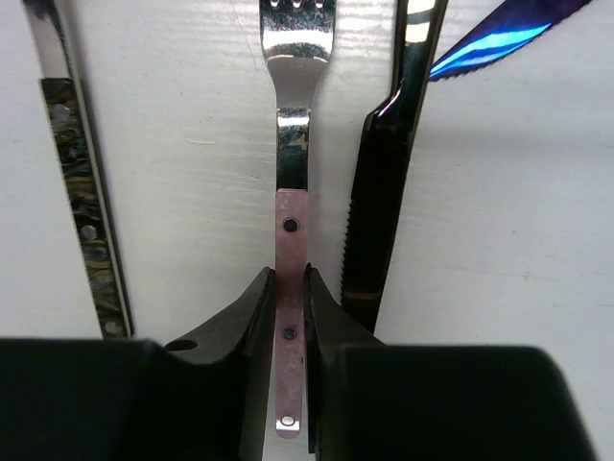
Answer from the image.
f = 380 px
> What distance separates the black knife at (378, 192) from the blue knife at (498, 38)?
~0.064 m
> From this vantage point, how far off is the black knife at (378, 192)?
~0.143 m
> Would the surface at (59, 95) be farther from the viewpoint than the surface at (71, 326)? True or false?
false
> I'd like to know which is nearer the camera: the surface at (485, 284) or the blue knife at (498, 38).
the blue knife at (498, 38)
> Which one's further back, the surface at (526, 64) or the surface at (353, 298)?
the surface at (353, 298)
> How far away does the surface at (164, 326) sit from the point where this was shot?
~0.175 m
